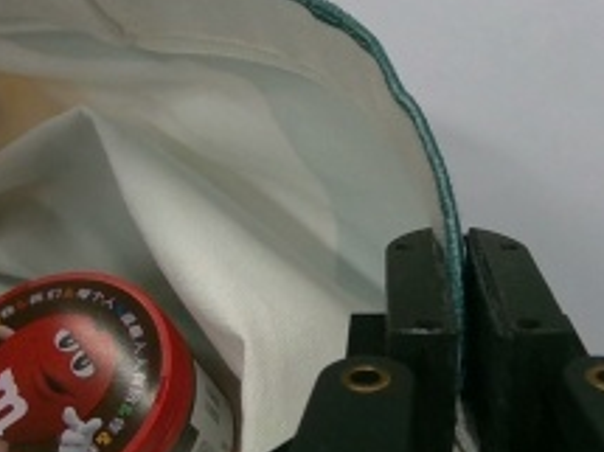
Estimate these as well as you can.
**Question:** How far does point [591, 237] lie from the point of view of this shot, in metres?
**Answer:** 0.245m.

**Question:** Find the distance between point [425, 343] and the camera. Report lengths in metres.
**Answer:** 0.077m.

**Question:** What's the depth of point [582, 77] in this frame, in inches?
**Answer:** 11.6in.

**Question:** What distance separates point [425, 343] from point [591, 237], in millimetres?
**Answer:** 200mm.

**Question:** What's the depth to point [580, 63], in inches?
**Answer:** 11.9in.

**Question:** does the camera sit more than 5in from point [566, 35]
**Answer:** Yes.

